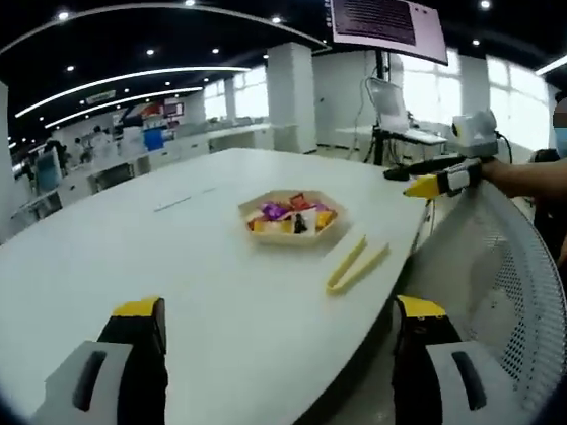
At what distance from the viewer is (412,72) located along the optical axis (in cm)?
307.3

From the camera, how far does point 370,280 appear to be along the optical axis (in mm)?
268

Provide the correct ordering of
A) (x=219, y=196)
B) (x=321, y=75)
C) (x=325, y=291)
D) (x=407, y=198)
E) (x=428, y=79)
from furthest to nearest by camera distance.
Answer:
(x=321, y=75)
(x=428, y=79)
(x=219, y=196)
(x=407, y=198)
(x=325, y=291)

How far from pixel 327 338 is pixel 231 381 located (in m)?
0.109

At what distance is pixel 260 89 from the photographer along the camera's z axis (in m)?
5.000

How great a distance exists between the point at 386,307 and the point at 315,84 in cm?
541.1

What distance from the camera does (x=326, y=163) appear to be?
0.835 metres

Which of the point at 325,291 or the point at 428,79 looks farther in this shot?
the point at 428,79

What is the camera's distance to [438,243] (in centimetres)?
27.7

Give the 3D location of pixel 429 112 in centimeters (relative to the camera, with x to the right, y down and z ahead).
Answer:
(293.7, -198.1, 320.2)

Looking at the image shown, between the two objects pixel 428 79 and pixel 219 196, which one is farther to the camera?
pixel 428 79

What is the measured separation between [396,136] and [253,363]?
87.1cm

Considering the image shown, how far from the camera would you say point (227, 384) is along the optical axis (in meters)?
0.150

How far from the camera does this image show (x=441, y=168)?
28.5 centimetres

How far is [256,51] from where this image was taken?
4.093 metres

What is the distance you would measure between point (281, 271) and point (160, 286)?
0.610 feet

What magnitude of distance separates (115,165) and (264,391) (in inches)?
96.83

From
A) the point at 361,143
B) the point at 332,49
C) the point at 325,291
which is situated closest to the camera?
the point at 325,291

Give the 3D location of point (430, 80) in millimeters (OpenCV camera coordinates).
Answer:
(2952, -2594, 2900)

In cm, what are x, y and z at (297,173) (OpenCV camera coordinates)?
(4.9, -13.2, 72.8)

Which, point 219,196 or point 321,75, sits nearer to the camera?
point 219,196

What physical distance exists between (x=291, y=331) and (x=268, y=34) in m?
4.828

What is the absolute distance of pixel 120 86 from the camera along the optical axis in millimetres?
3760
